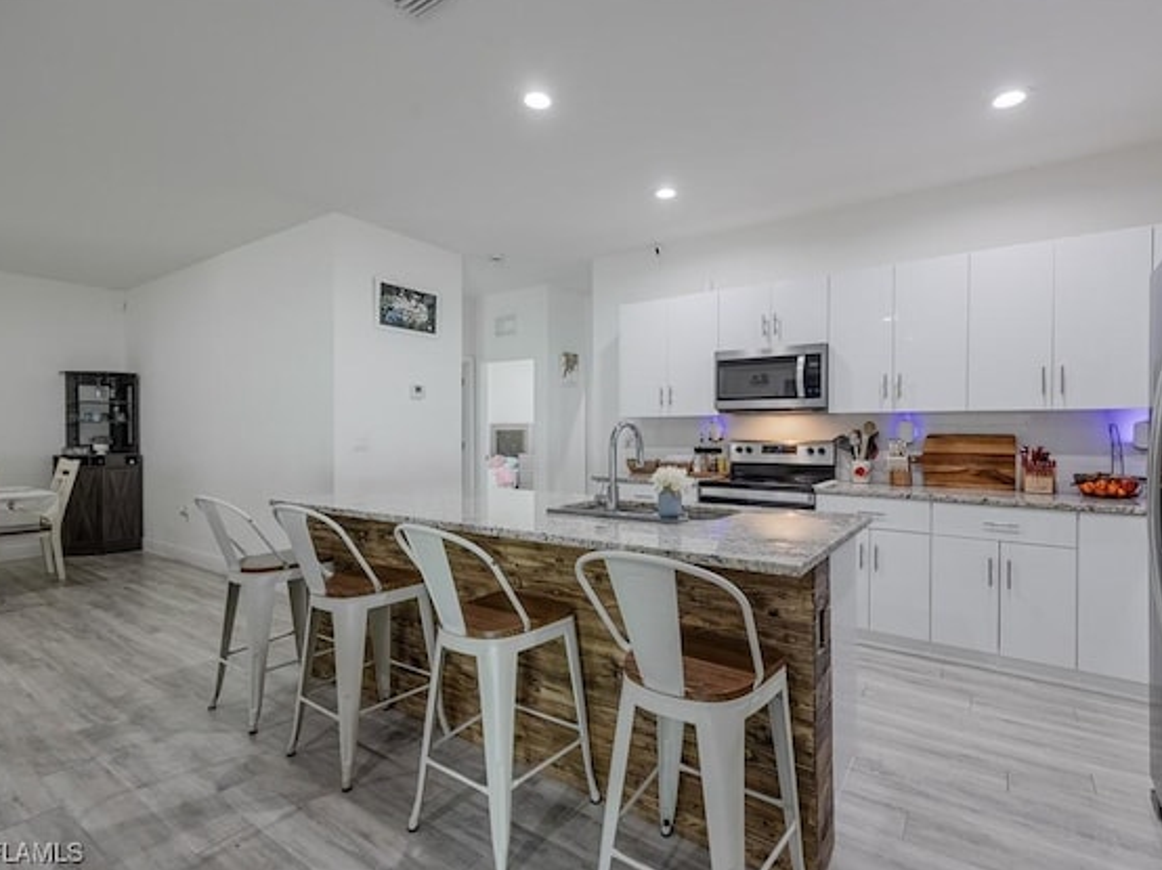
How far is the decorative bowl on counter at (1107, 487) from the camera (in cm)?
315.3
